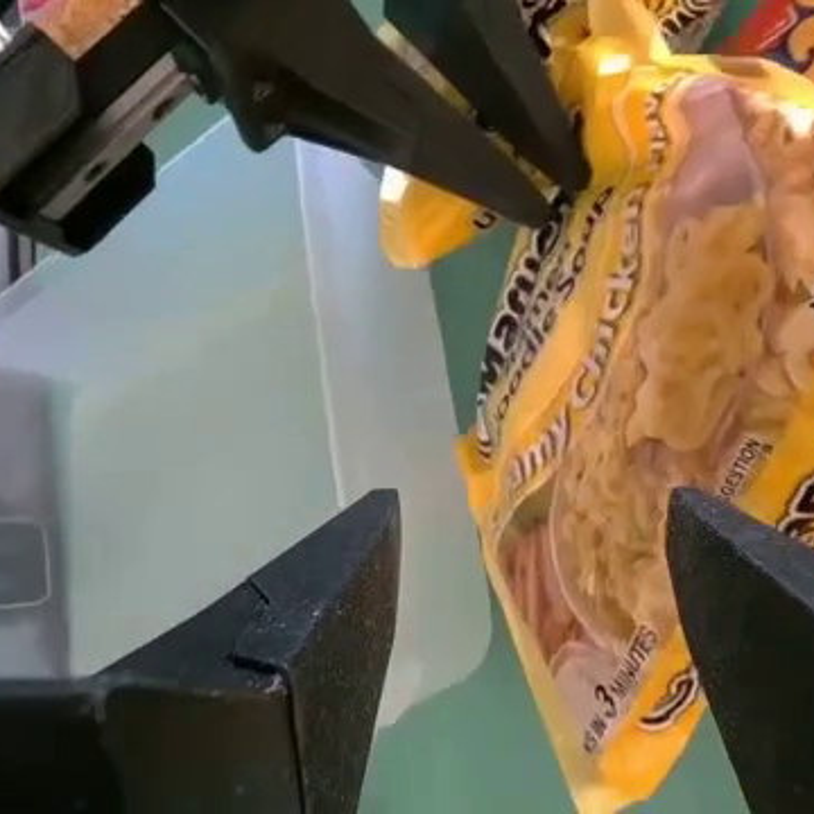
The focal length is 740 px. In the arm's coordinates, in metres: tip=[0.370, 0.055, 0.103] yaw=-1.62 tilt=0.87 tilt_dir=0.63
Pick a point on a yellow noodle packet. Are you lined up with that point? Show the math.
Yellow noodle packet: pixel (729, 297)
Spot straight below the gripper: (650, 545)
Gap right in the image ≈ 0.023 m
Gap up in the image ≈ 0.039 m
Image right, in the arm's axes = (cos(yaw), sin(yaw)) = (cos(-1.62), sin(-1.62)) = (-0.049, -0.999)
Image up, in the arm's axes = (-sin(yaw), cos(yaw)) = (0.999, -0.049)
Move = gap right * image right + gap up * image up = 0.023 * (-0.049, -0.999) + 0.039 * (0.999, -0.049) = (0.038, -0.025) m
Target = tip + move = (0.370, 0.055) + (0.038, -0.025) = (0.408, 0.030) m
Distance to move = sqrt(0.038^2 + (-0.025)^2) = 0.045 m
Lined up (within 0.02 m)? 0.045 >= 0.02, so no
